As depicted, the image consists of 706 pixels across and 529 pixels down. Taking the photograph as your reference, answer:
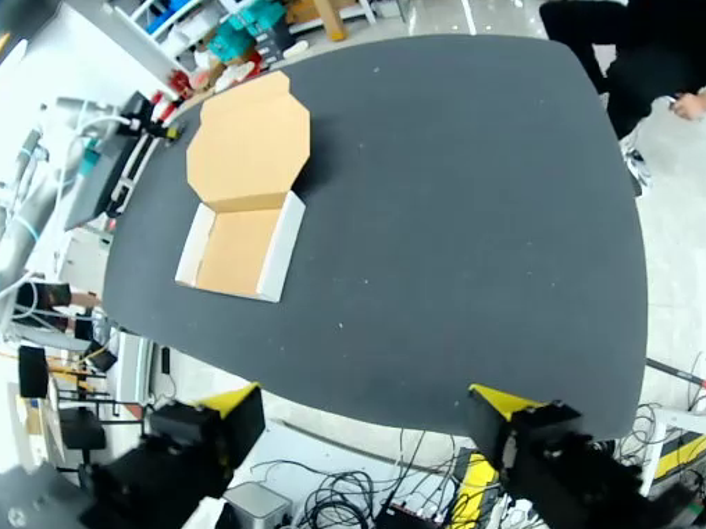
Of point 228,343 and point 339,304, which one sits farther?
point 228,343

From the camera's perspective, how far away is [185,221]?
1.723 ft

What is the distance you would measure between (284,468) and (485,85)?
1.329m

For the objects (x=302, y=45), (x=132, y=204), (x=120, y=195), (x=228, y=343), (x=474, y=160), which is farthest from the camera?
(x=120, y=195)

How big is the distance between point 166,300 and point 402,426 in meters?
0.473

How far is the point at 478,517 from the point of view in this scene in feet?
2.210

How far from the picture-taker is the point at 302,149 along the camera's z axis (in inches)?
13.74

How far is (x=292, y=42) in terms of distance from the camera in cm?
217.1

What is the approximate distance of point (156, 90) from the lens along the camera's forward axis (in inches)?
98.38

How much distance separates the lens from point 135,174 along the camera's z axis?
2.600 meters

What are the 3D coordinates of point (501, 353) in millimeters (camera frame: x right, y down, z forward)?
(149, 89, 256)

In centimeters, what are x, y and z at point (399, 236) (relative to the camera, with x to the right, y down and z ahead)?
(5.5, -3.3, 33.9)

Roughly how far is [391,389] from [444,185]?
0.247 m

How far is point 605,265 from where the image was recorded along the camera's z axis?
0.774 feet

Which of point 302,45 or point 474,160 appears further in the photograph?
point 302,45

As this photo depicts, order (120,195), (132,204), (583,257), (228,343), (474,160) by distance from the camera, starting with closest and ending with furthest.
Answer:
(583,257), (474,160), (228,343), (132,204), (120,195)

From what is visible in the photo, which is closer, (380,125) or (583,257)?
(583,257)

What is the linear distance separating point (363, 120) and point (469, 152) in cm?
18.0

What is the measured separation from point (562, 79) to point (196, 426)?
597 millimetres

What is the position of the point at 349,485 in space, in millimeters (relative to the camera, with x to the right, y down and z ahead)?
(-20, 780, 816)

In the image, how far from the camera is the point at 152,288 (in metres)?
0.509

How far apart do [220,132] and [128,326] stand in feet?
1.585

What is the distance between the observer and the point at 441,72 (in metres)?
0.410
